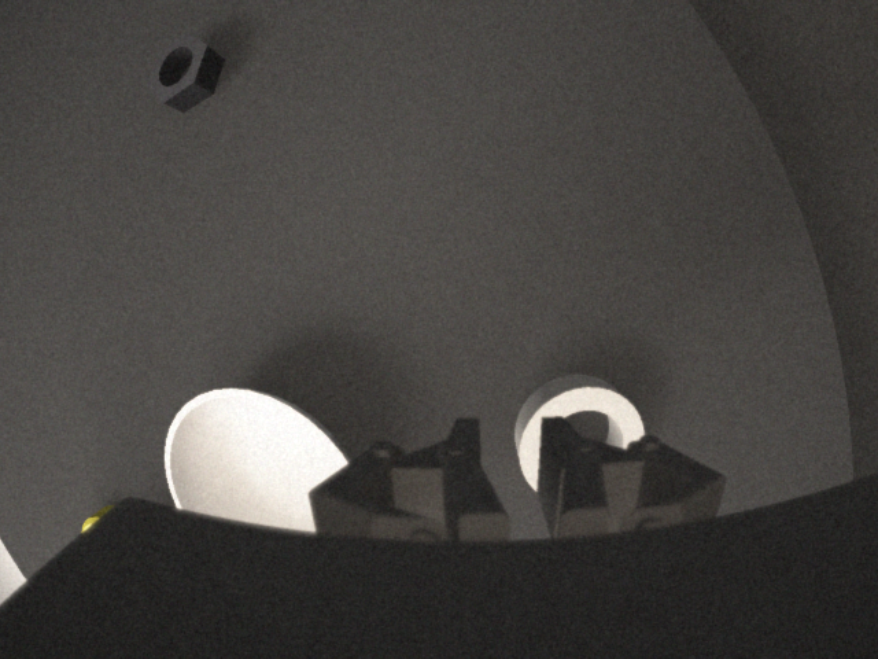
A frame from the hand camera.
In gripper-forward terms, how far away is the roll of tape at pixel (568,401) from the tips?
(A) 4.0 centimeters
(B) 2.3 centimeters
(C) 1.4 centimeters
A
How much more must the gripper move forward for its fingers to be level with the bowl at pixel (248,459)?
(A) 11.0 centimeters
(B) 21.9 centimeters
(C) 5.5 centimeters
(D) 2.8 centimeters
C
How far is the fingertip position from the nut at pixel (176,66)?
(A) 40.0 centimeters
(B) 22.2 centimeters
B
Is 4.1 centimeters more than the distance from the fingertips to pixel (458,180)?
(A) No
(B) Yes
A
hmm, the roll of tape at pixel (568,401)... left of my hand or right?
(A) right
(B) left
A
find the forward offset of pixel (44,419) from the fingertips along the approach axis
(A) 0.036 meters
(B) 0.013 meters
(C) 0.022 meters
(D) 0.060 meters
D
